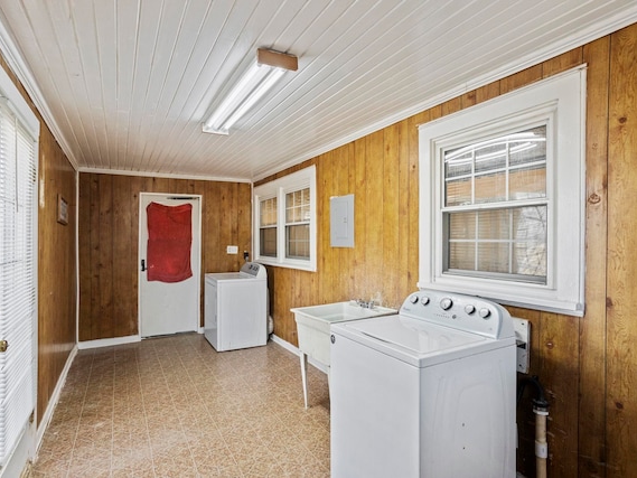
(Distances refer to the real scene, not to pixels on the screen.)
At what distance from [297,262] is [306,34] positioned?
297 centimetres

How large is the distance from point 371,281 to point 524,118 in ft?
5.54

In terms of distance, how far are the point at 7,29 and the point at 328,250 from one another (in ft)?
9.36

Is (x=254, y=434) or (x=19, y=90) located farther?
(x=254, y=434)

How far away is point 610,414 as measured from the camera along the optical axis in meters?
1.72

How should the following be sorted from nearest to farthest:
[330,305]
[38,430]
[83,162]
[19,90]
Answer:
[19,90] → [38,430] → [330,305] → [83,162]

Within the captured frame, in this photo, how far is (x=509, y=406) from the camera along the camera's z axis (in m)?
1.86

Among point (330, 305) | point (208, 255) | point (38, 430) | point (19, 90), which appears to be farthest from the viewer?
point (208, 255)

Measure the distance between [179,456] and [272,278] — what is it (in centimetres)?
289

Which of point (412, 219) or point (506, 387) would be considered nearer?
point (506, 387)

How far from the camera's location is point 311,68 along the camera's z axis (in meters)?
2.11

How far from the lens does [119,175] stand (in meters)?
5.06

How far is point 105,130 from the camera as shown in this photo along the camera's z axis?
323 cm

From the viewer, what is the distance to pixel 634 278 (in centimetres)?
164

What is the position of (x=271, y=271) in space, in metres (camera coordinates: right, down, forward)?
(-0.66, 0.46, 5.21)

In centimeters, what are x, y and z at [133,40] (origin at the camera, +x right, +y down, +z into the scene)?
(-90, -97, 179)

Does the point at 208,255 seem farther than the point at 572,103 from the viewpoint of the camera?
Yes

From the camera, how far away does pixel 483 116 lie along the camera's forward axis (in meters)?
2.25

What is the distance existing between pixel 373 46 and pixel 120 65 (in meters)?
1.38

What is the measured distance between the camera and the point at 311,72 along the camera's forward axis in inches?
84.7

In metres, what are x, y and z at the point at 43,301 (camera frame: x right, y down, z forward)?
(-1.93, 0.44, 2.56)

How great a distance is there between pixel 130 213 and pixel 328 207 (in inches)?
120

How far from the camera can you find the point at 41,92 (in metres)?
2.37
